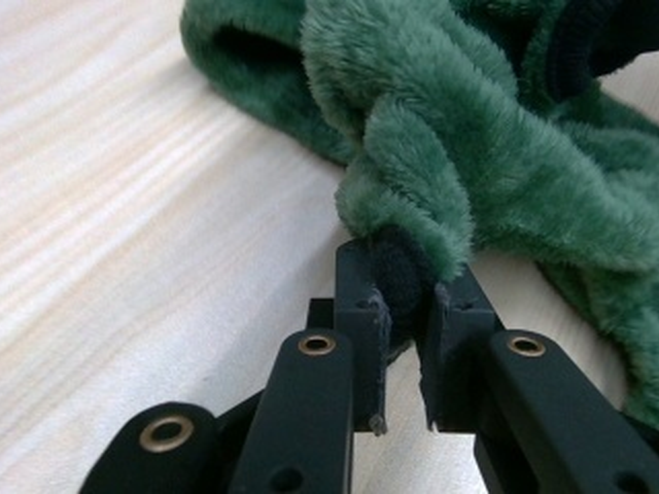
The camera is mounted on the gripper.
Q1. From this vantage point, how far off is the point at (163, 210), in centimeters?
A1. ~15.3cm.

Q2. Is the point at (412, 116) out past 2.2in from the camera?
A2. Yep.

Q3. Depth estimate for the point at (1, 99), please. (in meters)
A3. ~0.175m.

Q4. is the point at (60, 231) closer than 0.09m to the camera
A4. Nope.

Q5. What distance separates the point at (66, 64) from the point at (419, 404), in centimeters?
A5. ~18.9cm.

